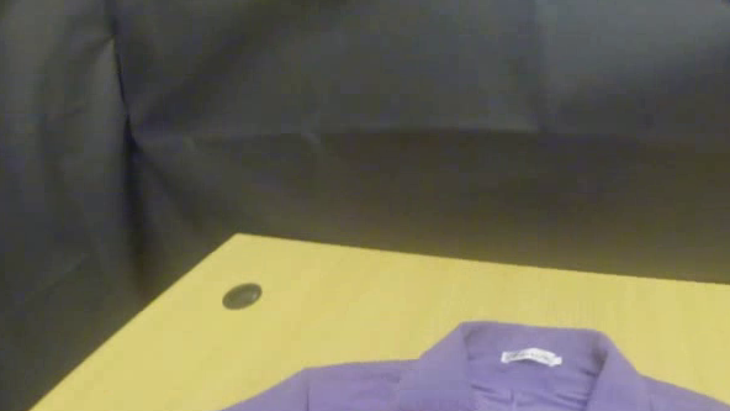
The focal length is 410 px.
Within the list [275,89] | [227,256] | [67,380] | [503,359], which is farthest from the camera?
[227,256]

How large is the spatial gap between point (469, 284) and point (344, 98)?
0.997 feet

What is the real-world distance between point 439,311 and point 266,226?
1.250 ft

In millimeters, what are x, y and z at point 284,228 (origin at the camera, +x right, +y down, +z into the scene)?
(-136, 43, 652)

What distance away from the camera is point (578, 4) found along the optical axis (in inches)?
11.93

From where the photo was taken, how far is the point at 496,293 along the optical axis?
0.412m

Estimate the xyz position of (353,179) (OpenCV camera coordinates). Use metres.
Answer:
(-0.016, -0.041, 0.540)

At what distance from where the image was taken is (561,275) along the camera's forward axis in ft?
1.363

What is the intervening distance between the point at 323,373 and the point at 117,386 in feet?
0.860

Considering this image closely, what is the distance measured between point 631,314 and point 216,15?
0.727 meters

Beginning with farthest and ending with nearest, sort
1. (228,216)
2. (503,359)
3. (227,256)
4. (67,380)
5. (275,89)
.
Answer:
(228,216)
(227,256)
(275,89)
(67,380)
(503,359)

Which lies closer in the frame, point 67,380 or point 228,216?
point 67,380

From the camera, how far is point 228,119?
61.4 cm

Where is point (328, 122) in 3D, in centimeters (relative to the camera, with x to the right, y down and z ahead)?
(-4.9, -12.7, 52.2)

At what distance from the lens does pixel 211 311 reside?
1.541ft

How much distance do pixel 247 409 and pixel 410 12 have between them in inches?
19.03

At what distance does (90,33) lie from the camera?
66.7 centimetres

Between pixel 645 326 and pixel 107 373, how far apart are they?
0.610 meters

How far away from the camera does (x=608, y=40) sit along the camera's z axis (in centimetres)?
30.3

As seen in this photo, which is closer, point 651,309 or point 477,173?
point 651,309

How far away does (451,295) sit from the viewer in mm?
424

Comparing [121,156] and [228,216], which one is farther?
[121,156]

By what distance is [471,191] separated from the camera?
454 mm
